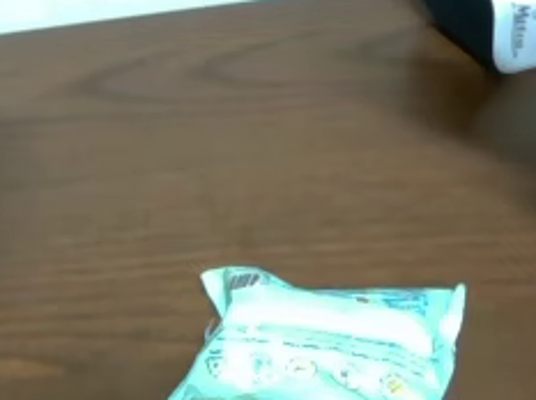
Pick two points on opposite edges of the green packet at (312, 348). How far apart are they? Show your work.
Actual size ≈ 10.8 cm
Endpoints: (209, 340), (454, 359)
Apparent size = √((454 − 209)² + (359 − 340)²) = 246 px
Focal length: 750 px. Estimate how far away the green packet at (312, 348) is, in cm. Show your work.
Distance from the camera = focal length × actual size ÷ apparent size = 750 × 10.8 ÷ 246 = 32.9 cm
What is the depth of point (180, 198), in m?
0.430
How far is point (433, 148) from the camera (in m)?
0.444
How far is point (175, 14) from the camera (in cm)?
58.7
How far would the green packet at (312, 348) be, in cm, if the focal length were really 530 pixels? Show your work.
Distance from the camera = focal length × actual size ÷ apparent size = 530 × 10.8 ÷ 246 = 23.3 cm
